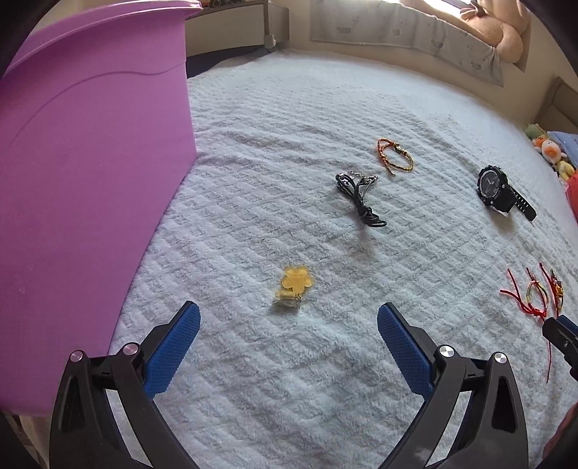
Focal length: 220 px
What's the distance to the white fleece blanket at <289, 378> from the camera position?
Relative to the camera, the white fleece blanket at <289, 378> sits at a depth of 11.1 cm.
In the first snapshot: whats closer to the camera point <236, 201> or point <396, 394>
Comparing point <236, 201> with point <396, 394>, the nearer to the camera is point <396, 394>.
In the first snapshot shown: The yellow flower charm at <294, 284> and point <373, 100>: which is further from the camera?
Of the yellow flower charm at <294, 284> and point <373, 100>, the one farther from the camera is point <373, 100>.
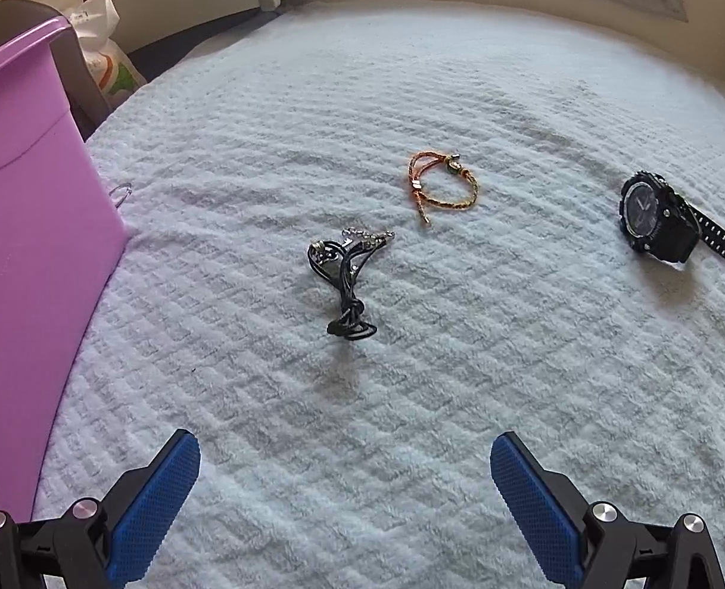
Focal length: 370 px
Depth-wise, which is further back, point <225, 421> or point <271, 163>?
Depth comparison of point <225, 421> and point <271, 163>: the farther is point <271, 163>.
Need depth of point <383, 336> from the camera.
The estimated depth of point <383, 336> from the camera is 17.3 cm.
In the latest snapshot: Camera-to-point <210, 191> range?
Along the camera's viewing axis, point <210, 191> is 26.3 cm out.
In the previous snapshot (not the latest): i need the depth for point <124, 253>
The camera is separated from point <124, 253> by 13.0 cm.
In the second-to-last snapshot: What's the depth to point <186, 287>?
The range from the camera to point <186, 287> is 14.4 cm.
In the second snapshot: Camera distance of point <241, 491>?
Seen from the camera, point <241, 491> lies at a depth of 13.2 cm.
